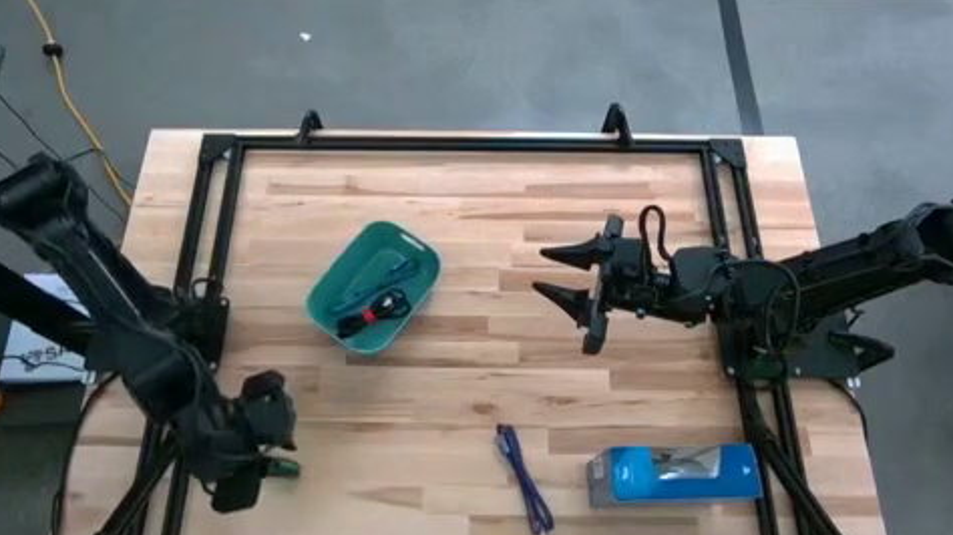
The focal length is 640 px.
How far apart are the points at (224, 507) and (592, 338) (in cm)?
48.5
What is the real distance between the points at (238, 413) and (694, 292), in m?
0.56
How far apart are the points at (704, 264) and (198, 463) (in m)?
0.59
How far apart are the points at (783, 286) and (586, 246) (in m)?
0.23
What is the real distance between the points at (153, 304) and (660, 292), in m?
0.67
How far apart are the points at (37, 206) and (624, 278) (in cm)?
67.0
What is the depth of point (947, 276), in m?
0.71
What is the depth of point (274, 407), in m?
0.80
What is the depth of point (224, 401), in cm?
78.2
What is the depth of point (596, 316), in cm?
75.2
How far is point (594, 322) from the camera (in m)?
0.75
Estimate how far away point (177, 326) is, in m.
0.90
